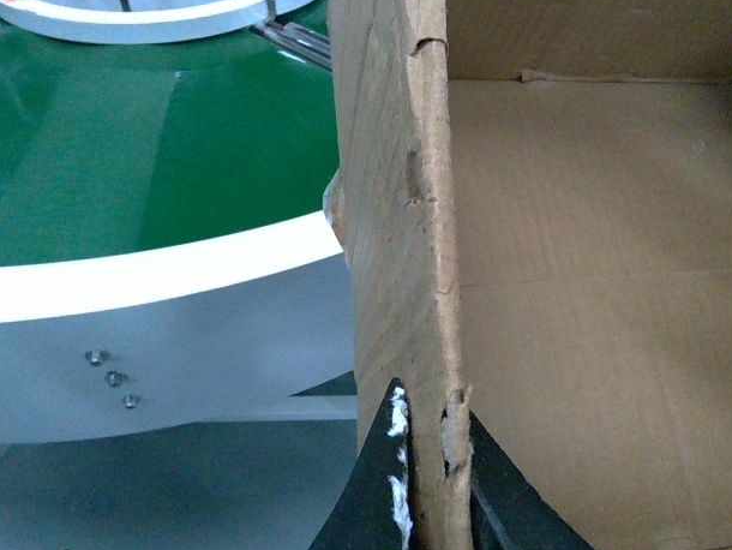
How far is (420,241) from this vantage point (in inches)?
3.05

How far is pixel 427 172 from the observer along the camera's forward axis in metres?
0.074

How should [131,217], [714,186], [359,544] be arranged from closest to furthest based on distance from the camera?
[359,544] < [714,186] < [131,217]

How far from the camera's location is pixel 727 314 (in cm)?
29.0

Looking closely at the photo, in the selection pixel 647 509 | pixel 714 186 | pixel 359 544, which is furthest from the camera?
pixel 714 186

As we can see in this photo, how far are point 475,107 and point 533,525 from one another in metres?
0.309

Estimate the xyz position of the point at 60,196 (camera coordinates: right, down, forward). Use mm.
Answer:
(-346, -89, 565)

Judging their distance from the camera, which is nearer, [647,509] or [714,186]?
[647,509]

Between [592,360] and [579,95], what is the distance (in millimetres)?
192

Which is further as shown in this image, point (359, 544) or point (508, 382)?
point (508, 382)

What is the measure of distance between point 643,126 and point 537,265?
0.147 m

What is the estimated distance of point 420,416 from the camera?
75 millimetres

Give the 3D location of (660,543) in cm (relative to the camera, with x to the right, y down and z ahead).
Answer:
(14.6, 13.3, 23.7)

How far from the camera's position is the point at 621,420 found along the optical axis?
25.5cm

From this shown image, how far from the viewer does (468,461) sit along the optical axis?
71 mm

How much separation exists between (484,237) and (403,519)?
0.244 metres

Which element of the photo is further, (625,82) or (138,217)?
(138,217)

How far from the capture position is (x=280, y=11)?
2.357 ft

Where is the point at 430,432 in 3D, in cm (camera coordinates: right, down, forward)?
(1.0, 2.4, 7.2)

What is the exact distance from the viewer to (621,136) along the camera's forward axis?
33.7 centimetres

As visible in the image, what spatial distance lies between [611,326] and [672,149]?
15.1cm

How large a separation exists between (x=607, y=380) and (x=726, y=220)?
0.501 feet

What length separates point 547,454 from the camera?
9.60 inches
